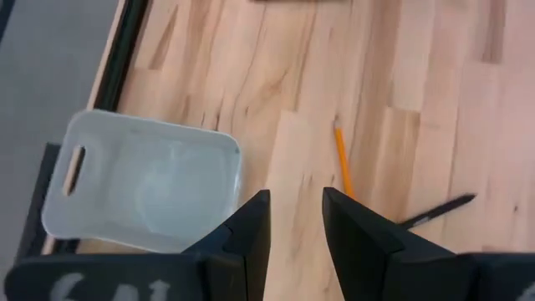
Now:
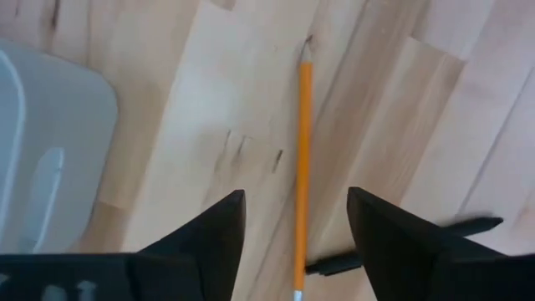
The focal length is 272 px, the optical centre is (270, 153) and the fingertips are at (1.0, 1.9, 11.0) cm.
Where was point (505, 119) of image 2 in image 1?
[454, 137]
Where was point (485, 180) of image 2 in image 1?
[456, 172]
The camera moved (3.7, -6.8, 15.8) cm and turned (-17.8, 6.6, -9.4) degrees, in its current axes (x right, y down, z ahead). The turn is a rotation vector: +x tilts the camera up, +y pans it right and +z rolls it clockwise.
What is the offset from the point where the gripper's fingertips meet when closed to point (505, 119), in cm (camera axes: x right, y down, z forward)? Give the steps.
In image 1: (454, 137)
Lens distortion: small
Without the rotation = (454, 137) rotated by (17.8, -6.6, 9.4) degrees = (426, 81)
Disparity in x = 426 − 505 = -79 px
Pixels from centre = 426 − 270 = 156 px
Depth = (focal length × move right − pixels from centre × move ahead) / disparity = (272 × 3.7 − 156 × 15.8) / (-79) = (1006.4 − 2464.8) / (-79) = -1458.4 / (-79) = 18.5 cm
Right of the camera ≈ 16.3 cm
Down from the camera ≈ -2.3 cm
From the fingertips = (right, down, depth) − fingertips = (16.3, -2.3, 18.5) − (1.0, 1.9, 11.0) = (15.3, -4.2, 7.5) cm
Would the fingertips close on that exact spot? no
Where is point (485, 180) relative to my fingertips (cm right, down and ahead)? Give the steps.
In image 1: (456, 172)
Lens distortion: small
Without the rotation = (456, 172) rotated by (17.8, -6.6, 9.4) degrees = (416, 115)
Disparity in x = 416 − 485 = -69 px
Pixels from centre = 416 − 270 = 146 px
Depth = (focal length × move right − pixels from centre × move ahead) / disparity = (272 × 3.7 − 146 × 15.8) / (-69) = (1006.4 − 2306.8) / (-69) = -1300.4 / (-69) = 18.8 cm
Right of the camera ≈ 15.1 cm
Down from the camera ≈ 1.9 cm
From the fingertips = (right, down, depth) − fingertips = (15.1, 1.9, 18.8) − (1.0, 1.9, 11.0) = (14.1, 0.0, 7.8) cm
Would the fingertips close on that exact spot? no
